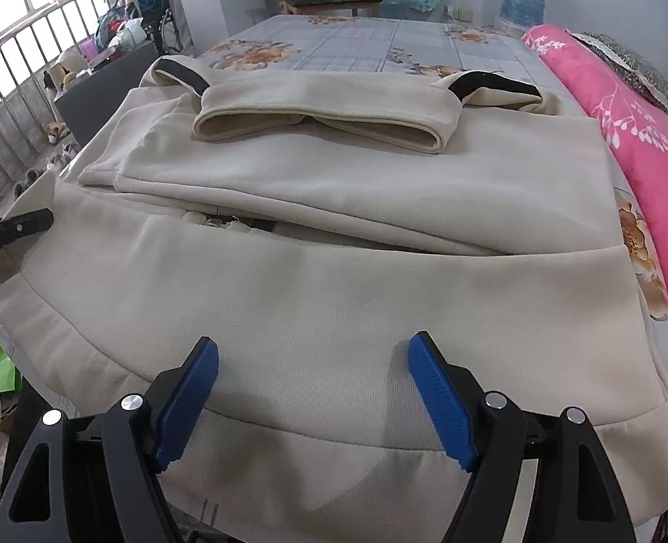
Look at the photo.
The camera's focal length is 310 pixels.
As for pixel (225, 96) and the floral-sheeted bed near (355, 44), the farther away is the floral-sheeted bed near (355, 44).
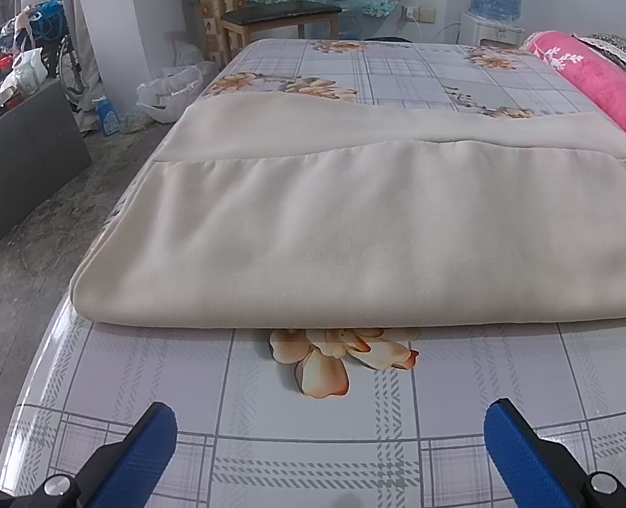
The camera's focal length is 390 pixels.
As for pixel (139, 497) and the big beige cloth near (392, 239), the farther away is the big beige cloth near (392, 239).
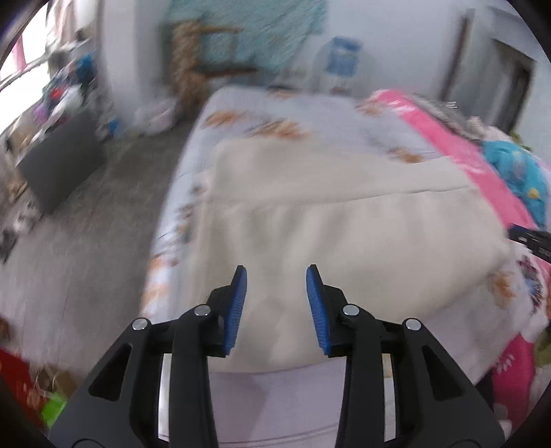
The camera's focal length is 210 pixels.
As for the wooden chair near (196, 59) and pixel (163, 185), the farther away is the wooden chair near (196, 59).
